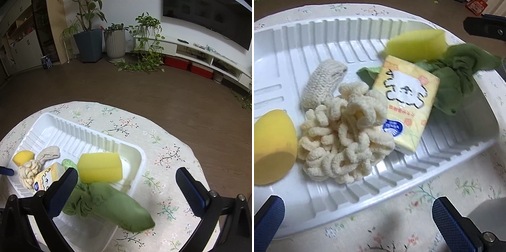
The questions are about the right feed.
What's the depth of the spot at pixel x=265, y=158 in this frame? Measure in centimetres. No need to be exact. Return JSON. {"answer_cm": 10}
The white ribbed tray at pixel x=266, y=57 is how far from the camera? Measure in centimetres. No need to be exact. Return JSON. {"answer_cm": 16}
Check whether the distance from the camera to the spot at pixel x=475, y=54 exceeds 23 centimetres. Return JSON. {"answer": false}
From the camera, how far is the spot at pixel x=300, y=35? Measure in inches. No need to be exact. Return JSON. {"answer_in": 7}
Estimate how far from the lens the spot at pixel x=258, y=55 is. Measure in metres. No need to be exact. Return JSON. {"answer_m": 0.15}
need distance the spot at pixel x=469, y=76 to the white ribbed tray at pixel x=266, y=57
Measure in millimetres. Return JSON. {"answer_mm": 221}
